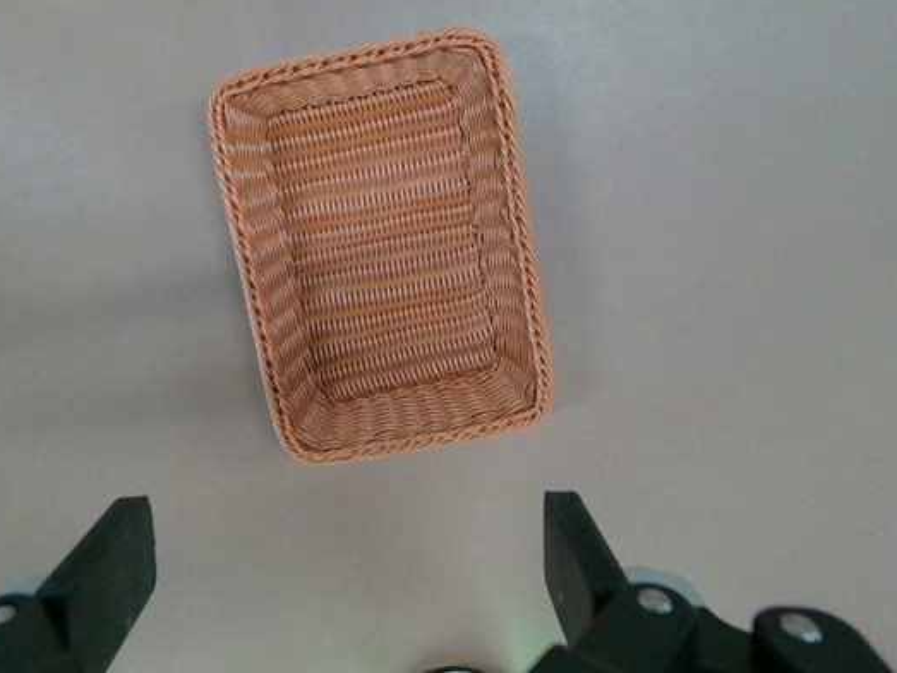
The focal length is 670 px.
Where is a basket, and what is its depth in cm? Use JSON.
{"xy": [367, 158], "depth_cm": 59.5}
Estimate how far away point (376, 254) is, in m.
0.610
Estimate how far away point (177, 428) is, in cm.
64.6
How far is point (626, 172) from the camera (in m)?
0.596
